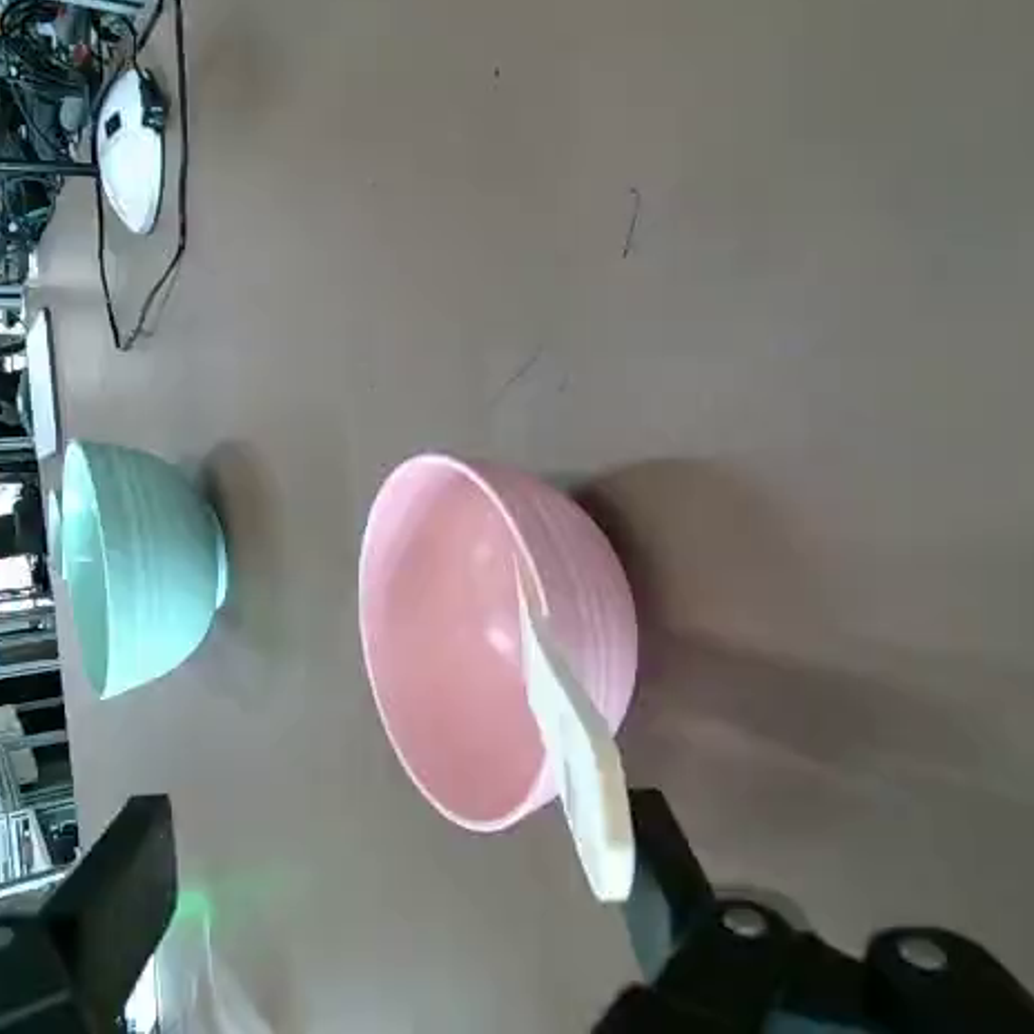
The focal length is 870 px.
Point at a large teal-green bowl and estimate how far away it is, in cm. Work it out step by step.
Position in the image: (143, 542)
Edges: (143, 453), (143, 683)
Apparent size = 683 - 453 = 230 px
Real size: about 16.6 cm
Distance = focal length * real size / apparent size = 870 * 16.6 / 230 = 62.8 cm
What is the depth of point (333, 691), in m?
0.51
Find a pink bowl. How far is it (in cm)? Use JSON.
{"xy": [451, 522], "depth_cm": 31.6}
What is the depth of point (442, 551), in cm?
32.4
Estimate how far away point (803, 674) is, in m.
0.23
